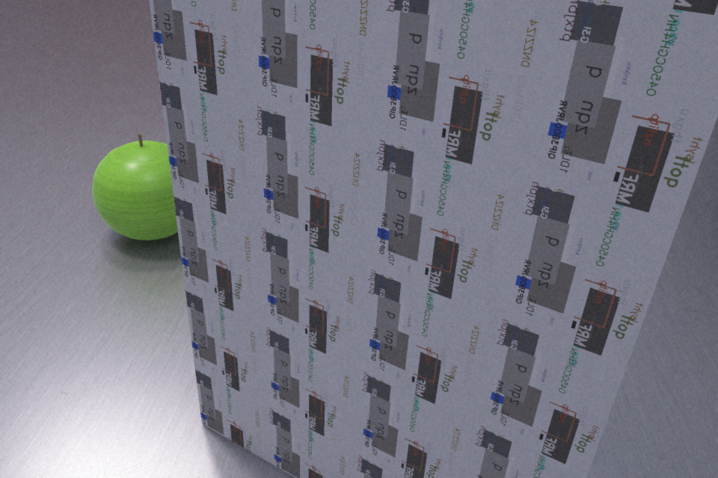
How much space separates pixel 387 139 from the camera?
199 mm

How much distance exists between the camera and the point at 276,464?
32.2 cm

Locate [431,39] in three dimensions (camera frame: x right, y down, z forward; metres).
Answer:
(0.021, -0.057, 0.177)

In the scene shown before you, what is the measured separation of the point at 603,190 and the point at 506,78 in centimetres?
4.1

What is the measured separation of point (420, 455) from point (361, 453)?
3.3cm

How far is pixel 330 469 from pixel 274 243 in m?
0.12

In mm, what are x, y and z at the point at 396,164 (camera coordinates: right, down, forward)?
(12, -24, 202)

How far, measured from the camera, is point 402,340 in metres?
0.23

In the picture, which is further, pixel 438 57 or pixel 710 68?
pixel 438 57

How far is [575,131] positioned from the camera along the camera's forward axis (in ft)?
0.55

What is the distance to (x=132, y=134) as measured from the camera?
691mm

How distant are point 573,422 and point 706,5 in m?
0.13

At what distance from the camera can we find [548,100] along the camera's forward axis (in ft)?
0.55

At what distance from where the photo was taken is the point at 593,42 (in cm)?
15.5

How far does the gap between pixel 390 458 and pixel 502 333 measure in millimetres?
95

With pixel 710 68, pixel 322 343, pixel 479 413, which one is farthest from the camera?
pixel 322 343

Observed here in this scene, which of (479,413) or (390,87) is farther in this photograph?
(479,413)

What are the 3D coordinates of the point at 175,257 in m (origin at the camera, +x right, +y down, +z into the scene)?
(-0.144, 0.014, 0.486)

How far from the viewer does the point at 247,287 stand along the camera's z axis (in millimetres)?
270

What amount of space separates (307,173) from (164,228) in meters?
0.29

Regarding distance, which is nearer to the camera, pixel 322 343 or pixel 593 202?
pixel 593 202

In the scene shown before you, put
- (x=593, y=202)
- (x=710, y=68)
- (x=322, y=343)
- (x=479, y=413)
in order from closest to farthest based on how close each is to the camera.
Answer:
(x=710, y=68) < (x=593, y=202) < (x=479, y=413) < (x=322, y=343)

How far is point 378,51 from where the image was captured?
187mm
